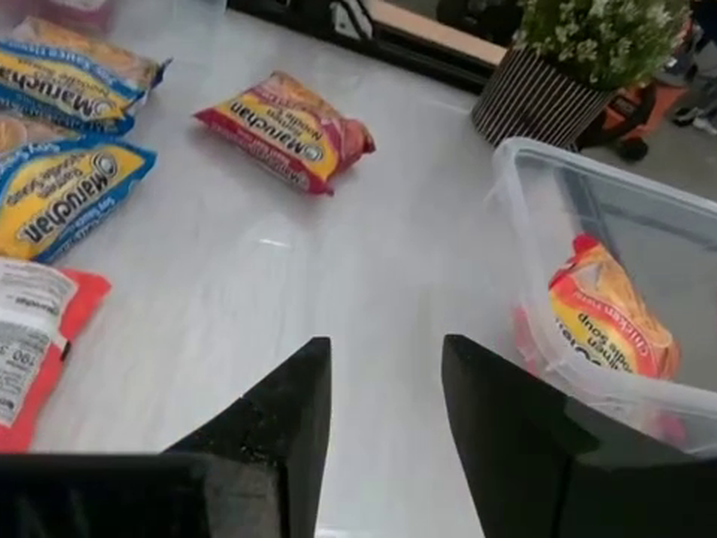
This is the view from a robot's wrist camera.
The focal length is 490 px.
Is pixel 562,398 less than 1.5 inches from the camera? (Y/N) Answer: N
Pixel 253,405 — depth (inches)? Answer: 2.8 inches
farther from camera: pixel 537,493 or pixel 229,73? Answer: pixel 229,73
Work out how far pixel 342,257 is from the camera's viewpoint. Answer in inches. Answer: 16.3 inches
